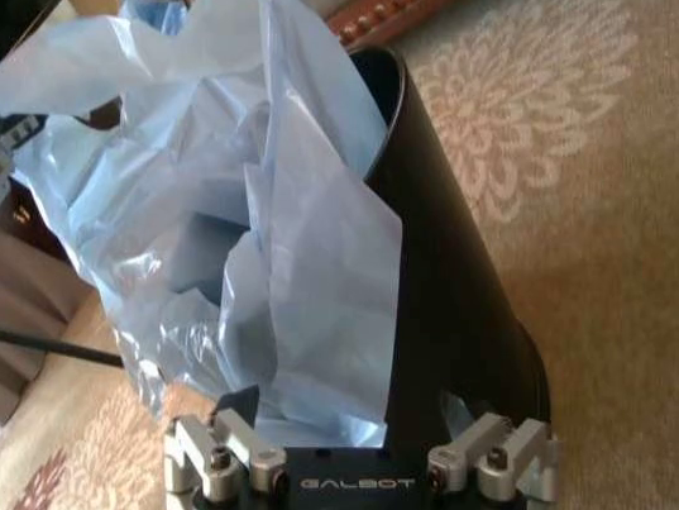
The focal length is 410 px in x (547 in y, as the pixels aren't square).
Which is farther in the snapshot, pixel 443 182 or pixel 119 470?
pixel 119 470

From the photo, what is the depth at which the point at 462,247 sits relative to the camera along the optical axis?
278 millimetres

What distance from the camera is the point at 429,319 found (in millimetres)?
262

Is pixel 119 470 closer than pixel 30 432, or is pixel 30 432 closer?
pixel 119 470

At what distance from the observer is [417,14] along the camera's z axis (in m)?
0.784

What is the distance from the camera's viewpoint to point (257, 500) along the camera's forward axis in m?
0.118

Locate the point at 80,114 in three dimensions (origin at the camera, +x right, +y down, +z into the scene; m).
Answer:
(-0.192, -0.078, 0.298)

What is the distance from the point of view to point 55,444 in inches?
39.72

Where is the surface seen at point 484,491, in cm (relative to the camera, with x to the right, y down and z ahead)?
(4.4, 5.4, 12.6)

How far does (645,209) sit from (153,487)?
0.716m

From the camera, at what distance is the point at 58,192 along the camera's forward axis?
0.313 meters

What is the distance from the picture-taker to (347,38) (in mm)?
851

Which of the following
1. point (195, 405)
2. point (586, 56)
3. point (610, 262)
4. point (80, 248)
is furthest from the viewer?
point (195, 405)

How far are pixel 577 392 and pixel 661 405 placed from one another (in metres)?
0.057

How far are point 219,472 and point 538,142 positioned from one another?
21.27 inches

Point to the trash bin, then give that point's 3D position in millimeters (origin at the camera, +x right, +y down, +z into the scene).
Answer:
(458, 320), at (79, 33, 279)

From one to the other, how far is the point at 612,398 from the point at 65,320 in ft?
5.695

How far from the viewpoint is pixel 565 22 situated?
644mm
